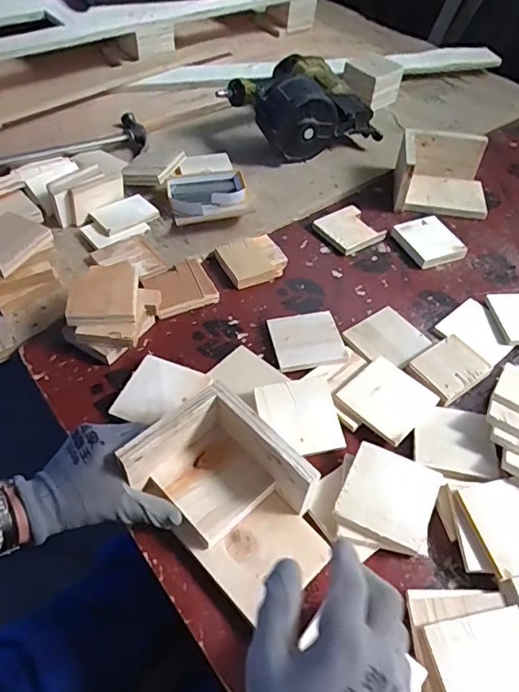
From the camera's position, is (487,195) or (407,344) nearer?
(407,344)

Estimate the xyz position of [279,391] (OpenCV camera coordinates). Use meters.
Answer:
(0.024, 0.054, 0.594)

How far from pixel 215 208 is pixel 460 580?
1.987 ft

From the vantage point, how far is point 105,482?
1.537 ft

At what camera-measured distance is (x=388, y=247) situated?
2.652ft

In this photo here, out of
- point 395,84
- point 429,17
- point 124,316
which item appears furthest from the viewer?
point 429,17

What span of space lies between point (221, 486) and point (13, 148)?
67.5 centimetres

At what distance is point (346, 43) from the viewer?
1.21 m

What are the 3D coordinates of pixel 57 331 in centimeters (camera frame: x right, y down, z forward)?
(-25.4, -1.9, 63.8)

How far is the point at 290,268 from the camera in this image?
0.76 meters

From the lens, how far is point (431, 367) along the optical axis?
0.64m

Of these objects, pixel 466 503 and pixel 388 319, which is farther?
pixel 388 319

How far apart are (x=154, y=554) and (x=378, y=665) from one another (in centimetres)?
26.6

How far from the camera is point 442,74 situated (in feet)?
3.92

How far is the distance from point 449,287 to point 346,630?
57.3 centimetres

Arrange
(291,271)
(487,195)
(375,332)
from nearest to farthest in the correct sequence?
(375,332) < (291,271) < (487,195)

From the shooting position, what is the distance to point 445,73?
1.18 metres

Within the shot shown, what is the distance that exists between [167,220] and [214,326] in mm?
224

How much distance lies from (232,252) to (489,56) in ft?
2.85

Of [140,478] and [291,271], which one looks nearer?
[140,478]

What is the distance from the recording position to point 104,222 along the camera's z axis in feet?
2.47

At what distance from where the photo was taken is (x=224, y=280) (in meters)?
0.75

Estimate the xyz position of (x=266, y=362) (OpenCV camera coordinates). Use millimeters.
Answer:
(9, 21, 643)
